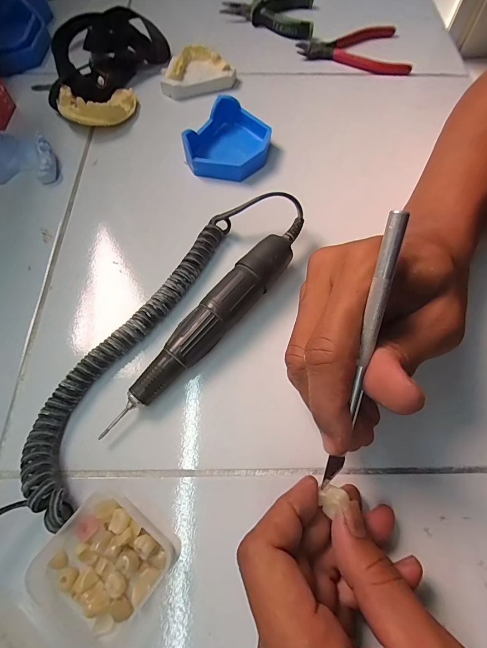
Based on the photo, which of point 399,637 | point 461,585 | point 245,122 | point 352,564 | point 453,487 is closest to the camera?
point 399,637

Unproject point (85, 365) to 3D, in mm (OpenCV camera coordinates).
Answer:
(-100, 26, 218)

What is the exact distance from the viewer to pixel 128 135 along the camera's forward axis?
33.8cm

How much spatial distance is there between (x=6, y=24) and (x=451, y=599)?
60.6 cm

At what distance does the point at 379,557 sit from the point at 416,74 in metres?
0.449

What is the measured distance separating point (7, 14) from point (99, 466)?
1.536ft

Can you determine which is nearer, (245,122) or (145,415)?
(145,415)

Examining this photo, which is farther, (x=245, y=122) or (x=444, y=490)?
(x=245, y=122)

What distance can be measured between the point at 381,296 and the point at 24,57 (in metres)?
0.448

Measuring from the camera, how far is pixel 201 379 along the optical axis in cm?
22.4

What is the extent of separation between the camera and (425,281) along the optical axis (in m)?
0.164

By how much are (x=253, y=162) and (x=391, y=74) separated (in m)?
0.213

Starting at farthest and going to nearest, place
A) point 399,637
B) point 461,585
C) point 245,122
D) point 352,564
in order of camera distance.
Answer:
point 245,122, point 461,585, point 352,564, point 399,637

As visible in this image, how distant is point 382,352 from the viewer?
0.494ft

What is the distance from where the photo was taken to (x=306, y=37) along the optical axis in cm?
38.7

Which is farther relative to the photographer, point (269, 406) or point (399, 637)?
point (269, 406)

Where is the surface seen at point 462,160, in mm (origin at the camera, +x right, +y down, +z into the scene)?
(151, -113, 235)

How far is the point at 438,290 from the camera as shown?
0.544ft

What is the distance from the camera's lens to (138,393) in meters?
0.207

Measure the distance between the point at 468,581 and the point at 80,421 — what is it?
0.779 ft

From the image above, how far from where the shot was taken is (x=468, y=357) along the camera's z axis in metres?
0.297

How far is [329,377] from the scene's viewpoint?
0.148 m

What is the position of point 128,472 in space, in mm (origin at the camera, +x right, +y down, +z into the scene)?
(-69, 89, 205)
